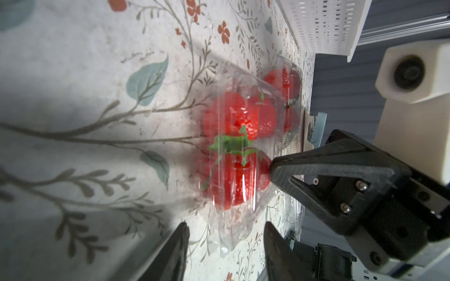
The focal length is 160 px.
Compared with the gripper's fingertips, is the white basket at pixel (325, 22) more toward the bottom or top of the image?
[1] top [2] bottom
1
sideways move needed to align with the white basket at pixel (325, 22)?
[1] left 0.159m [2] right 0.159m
2
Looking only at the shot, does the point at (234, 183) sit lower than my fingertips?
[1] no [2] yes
1
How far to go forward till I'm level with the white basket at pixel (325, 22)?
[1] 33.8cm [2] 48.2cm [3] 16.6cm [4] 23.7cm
4
